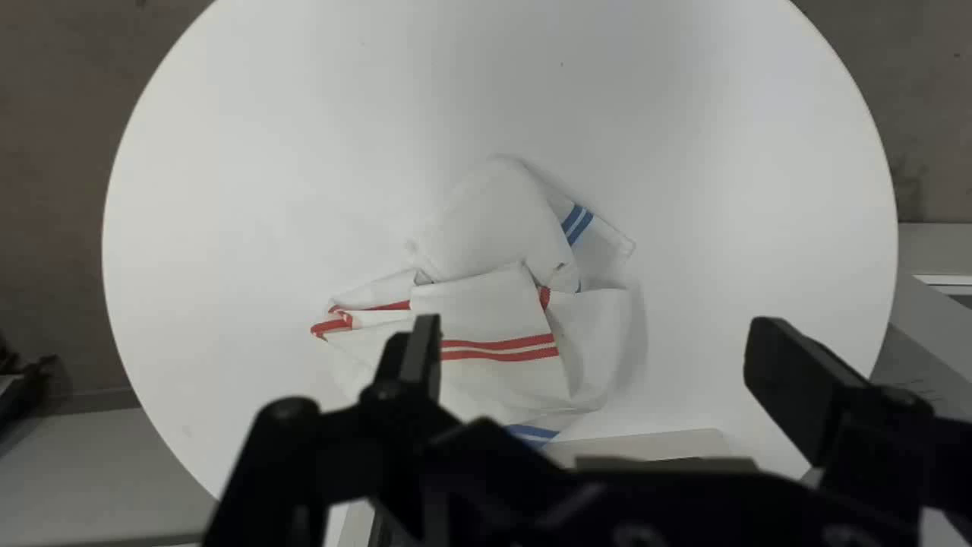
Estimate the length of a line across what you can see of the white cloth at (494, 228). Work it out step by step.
Physical size ≈ 11.4 cm
Opposite edges: (492, 269), (500, 156)
Size in the image = √((500 - 492)² + (269 - 156)²) = 113 px
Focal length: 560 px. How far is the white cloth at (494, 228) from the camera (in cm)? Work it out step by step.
Distance from the camera = focal length × physical size / size in the image = 560 × 11.4 / 113 = 56.5 cm
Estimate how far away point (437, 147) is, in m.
0.573
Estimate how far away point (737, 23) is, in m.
0.526
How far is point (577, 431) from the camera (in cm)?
71.6
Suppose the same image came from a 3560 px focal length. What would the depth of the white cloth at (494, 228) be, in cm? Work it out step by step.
Distance from the camera = focal length × physical size / size in the image = 3560 × 11.4 / 113 = 359.2 cm
